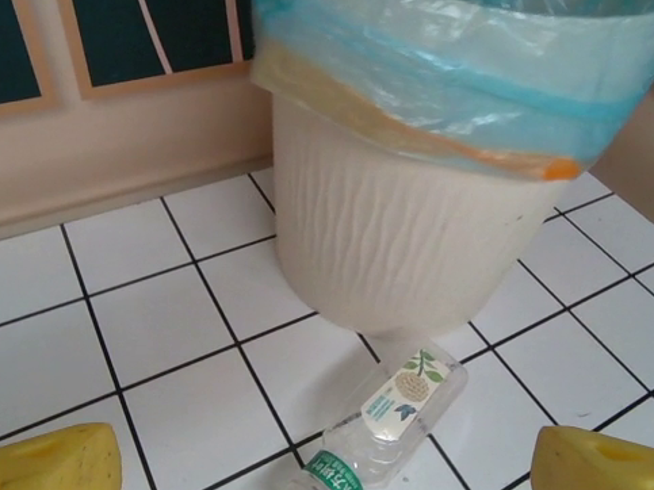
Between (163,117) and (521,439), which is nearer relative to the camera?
(521,439)

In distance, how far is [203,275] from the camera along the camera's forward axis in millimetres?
495

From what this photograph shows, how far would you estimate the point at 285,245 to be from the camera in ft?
1.489

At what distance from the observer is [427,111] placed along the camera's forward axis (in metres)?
0.254

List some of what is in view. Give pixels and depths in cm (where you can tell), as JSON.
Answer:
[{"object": "clear bottle", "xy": [379, 425]}, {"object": "bin", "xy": [409, 247], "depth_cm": 35.0}]

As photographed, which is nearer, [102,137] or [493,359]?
[493,359]

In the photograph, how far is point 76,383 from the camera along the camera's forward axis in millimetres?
408

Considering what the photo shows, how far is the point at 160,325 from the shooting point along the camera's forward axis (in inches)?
17.81

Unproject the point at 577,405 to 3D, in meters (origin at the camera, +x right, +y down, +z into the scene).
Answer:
(0.210, 0.135, 0.447)

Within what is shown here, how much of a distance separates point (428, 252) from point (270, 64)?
0.503 ft

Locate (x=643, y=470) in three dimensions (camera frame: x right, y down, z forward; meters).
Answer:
(0.044, 0.031, 0.073)

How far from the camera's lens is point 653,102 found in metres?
0.647

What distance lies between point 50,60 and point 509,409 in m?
0.484

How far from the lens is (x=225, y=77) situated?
551 millimetres

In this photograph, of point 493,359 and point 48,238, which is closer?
point 493,359

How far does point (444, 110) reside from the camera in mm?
252

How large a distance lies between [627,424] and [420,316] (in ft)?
0.643

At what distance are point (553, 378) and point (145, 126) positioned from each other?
1.489ft
